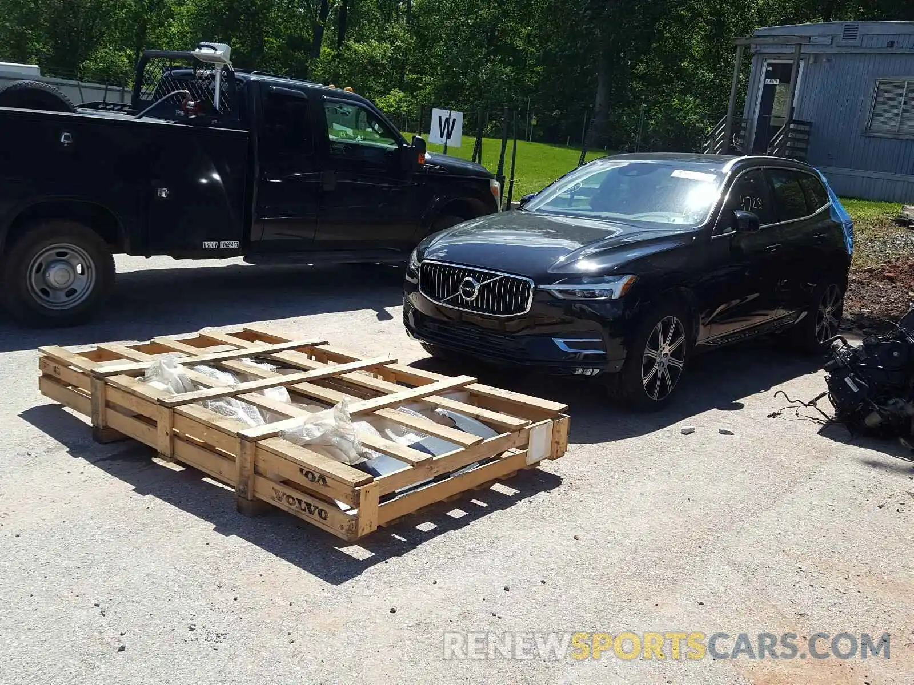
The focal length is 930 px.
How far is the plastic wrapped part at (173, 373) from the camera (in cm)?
553.5
